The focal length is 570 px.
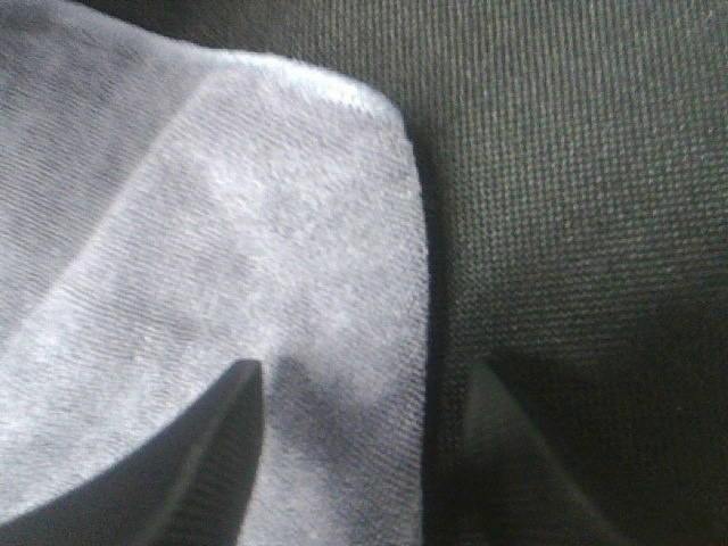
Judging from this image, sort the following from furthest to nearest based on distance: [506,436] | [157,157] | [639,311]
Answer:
[157,157]
[639,311]
[506,436]

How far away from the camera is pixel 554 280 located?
4.63 inches

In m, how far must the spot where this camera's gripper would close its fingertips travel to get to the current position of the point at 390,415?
0.006

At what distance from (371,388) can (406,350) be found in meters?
0.01

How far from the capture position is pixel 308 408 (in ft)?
0.40

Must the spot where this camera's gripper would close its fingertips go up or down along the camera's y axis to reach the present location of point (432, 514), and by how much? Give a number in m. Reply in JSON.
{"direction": "down", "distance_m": 0.022}

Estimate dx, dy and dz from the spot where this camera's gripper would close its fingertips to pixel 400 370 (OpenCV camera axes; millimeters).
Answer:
(8, -6, 0)

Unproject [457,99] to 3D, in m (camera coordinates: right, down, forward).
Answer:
(0.021, -0.034, 0.126)

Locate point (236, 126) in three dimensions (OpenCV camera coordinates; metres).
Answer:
(-0.030, -0.029, 0.133)

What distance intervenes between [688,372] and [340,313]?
70 millimetres

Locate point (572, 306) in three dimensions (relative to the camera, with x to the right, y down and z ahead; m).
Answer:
(0.043, 0.011, 0.117)

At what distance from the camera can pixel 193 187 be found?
0.13 metres

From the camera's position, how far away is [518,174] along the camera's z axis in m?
0.12

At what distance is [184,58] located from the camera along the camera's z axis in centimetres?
14.1

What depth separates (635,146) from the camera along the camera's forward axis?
0.389 feet

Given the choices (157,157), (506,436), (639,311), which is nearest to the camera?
(506,436)

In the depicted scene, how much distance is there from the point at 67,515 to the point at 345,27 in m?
0.11

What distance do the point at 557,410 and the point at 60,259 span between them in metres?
0.12

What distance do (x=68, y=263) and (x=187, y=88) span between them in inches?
2.01

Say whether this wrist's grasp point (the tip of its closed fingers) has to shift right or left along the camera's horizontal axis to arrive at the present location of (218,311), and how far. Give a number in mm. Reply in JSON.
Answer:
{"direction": "left", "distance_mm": 33}

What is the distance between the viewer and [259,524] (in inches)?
4.75

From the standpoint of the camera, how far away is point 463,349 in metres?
0.12

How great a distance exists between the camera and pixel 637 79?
0.394 feet

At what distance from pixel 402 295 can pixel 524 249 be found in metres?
0.03

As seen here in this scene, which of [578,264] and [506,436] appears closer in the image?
[506,436]

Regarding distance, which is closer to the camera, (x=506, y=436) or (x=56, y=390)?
(x=506, y=436)

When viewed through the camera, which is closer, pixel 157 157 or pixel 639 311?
pixel 639 311
